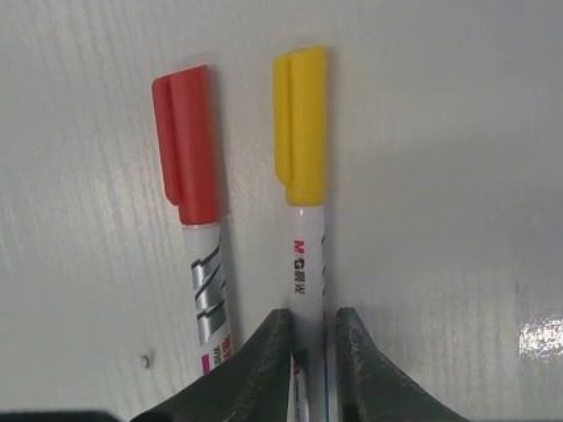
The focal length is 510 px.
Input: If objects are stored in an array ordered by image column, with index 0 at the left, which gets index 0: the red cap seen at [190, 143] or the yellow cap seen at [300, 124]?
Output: the red cap
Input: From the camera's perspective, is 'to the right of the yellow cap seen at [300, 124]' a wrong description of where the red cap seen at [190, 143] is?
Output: yes
